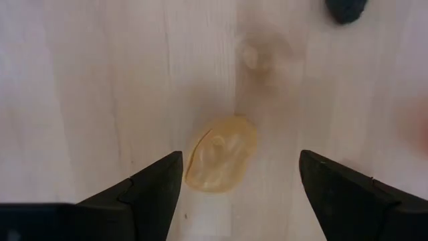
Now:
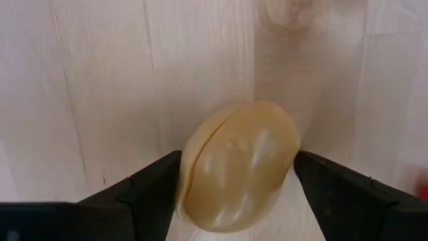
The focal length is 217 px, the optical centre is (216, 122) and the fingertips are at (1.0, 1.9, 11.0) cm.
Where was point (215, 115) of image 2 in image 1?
[208, 123]
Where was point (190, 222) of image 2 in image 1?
[188, 187]
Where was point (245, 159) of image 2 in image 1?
[223, 149]
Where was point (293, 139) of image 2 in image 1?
[255, 138]
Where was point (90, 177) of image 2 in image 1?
[122, 159]
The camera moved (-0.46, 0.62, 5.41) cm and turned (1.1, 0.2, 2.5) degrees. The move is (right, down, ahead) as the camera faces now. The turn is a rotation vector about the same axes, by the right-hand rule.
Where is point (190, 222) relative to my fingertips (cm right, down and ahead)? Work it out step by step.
In image 1: (188, 187)
Lens distortion: small
Corrected for the turn = (188, 187) rotated by (-1.1, -0.2, -2.5) degrees = (190, 193)
Disparity in y = 193 − 222 = -29 px
Pixels from centre = 193 − 122 = 71 px
Depth = (focal length × move down − pixels from centre × move ahead) ÷ disparity = (217 × 0.62 − 71 × 5.41) ÷ (-29) = (134.54 − 384.11) ÷ (-29) = -249.57 ÷ (-29) = 8.6 cm
Right of the camera = (x − centre x) × depth ÷ focal length = (190 − 216) × 8.6 ÷ 217 = -1.0 cm
Down from the camera = (y − centre y) × depth ÷ focal length = (222 − 122) × 8.6 ÷ 217 = 4.0 cm
From the fingertips = (right, down, depth) − fingertips = (-1.0, 4.0, 8.6) − (1.0, 1.9, 11.0) = (-2.0, 2.1, -2.4) cm
Between the fingers? maybe
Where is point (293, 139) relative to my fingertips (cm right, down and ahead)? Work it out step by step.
In image 1: (255, 138)
Lens distortion: small
Corrected for the turn = (255, 138) rotated by (-1.1, -0.2, -2.5) degrees = (255, 140)
Disparity in x = 255 − 293 = -38 px
Pixels from centre = 255 − 216 = 39 px
Depth = (focal length × move right − pixels from centre × move ahead) ÷ disparity = (217 × (-0.46) − 39 × 5.41) ÷ (-38) = (-99.82 − 210.99) ÷ (-38) = -310.81 ÷ (-38) = 8.2 cm
Right of the camera = (x − centre x) × depth ÷ focal length = (293 − 216) × 8.2 ÷ 217 = 2.9 cm
Down from the camera = (y − centre y) × depth ÷ focal length = (139 − 122) × 8.2 ÷ 217 = 0.6 cm
From the fingertips = (right, down, depth) − fingertips = (2.9, 0.6, 8.2) − (1.0, 1.9, 11.0) = (1.9, -1.3, -2.8) cm
Between the fingers? no
